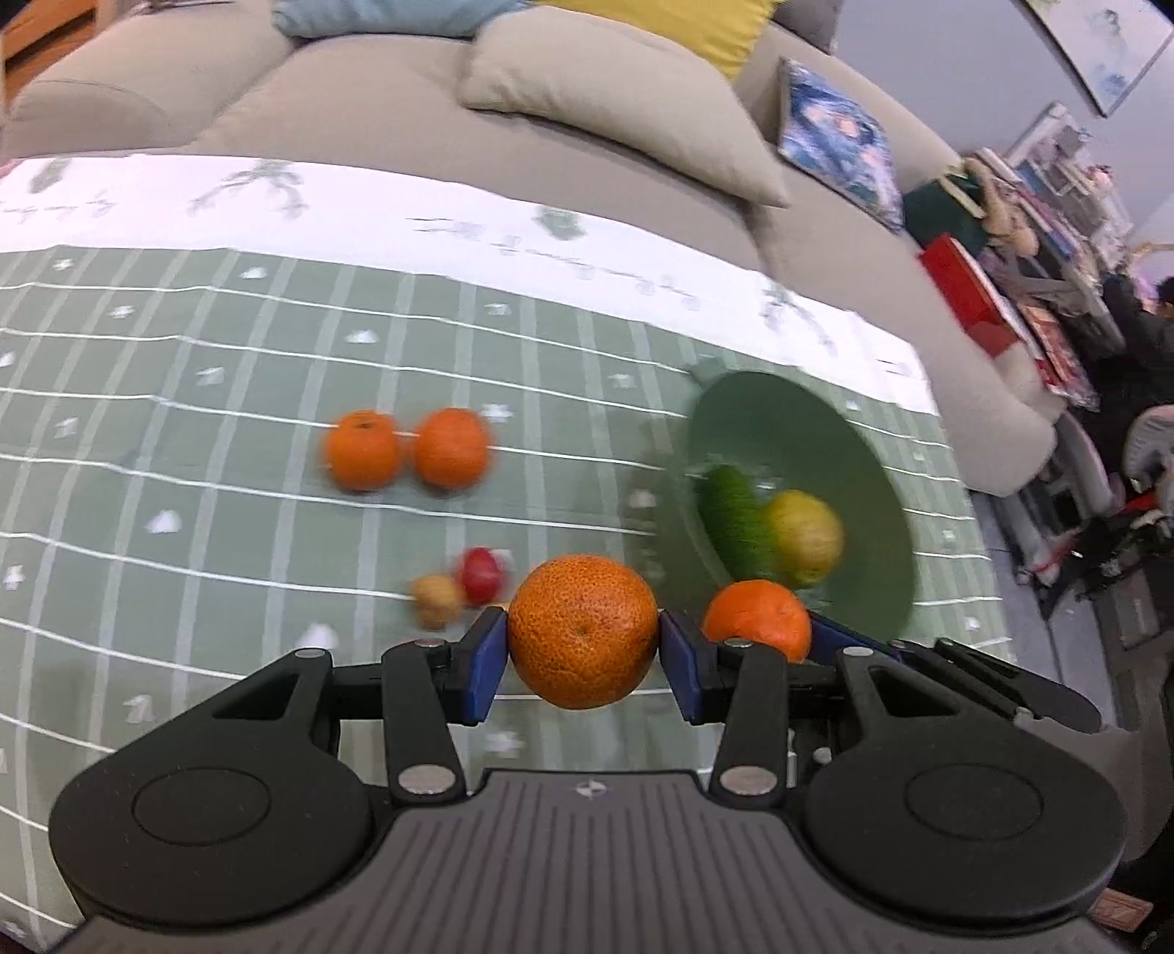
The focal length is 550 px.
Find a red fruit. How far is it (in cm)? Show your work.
Pixel: (478, 574)
Endpoints: (460, 584), (501, 567)
Apparent size = sqrt((501 - 460)^2 + (584 - 567)^2) = 44 px
Physical size: about 2.2 cm
Depth = focal length * physical size / apparent size = 550 * 2.2 / 44 = 27.5 cm
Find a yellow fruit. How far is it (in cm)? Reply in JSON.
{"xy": [808, 531], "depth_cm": 31.5}
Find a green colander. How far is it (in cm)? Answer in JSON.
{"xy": [760, 422], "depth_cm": 36.9}
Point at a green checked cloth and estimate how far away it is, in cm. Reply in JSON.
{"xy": [181, 541], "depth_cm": 22.2}
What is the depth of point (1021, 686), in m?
0.15
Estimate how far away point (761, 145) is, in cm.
63.7
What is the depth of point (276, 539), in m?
0.25
